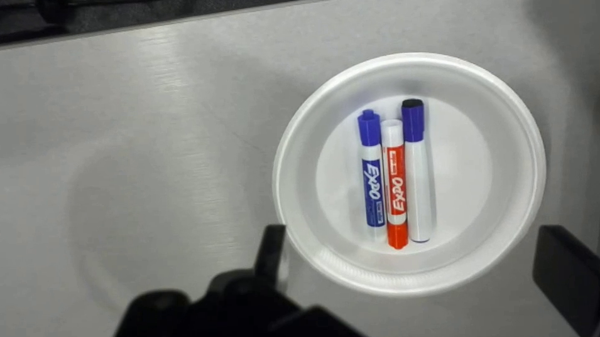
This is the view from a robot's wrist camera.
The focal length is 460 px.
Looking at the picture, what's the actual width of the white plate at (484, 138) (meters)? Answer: 0.222
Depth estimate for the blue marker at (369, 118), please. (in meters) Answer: 0.371
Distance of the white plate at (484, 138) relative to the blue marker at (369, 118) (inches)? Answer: 3.9
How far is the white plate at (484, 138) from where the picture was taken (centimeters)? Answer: 38.4
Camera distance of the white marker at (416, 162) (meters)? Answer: 0.382
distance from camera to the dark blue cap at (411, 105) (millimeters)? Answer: 363
